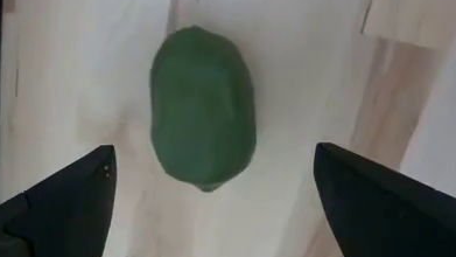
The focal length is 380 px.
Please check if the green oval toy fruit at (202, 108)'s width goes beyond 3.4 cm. yes
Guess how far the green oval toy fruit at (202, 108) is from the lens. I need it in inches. 6.1 in from the camera.
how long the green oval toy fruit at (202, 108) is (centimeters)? Around 7.4 cm long.
